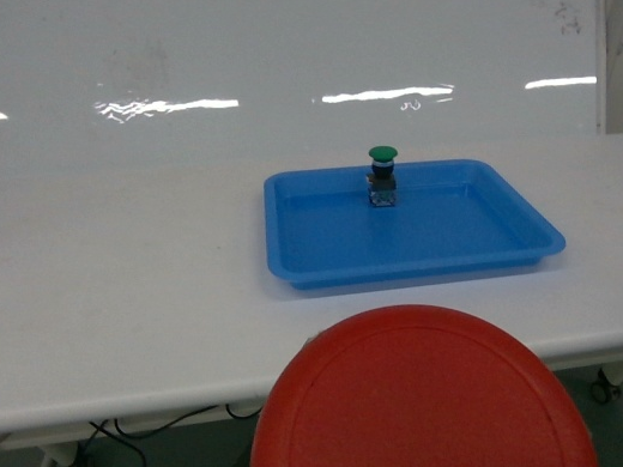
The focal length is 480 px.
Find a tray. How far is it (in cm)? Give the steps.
Pixel: (458, 218)
Endpoints: (266, 232), (537, 211)
Size in the image = √((537 − 266)² + (232 − 211)²) = 272 px
True size ≈ 33.0 cm
Distance = focal length × true size / size in the image = 480 × 33.0 / 272 = 58.2 cm
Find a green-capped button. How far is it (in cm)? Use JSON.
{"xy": [382, 153], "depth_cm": 62.5}
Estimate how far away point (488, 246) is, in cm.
58.1
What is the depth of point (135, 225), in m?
0.64
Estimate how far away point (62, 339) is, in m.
0.46
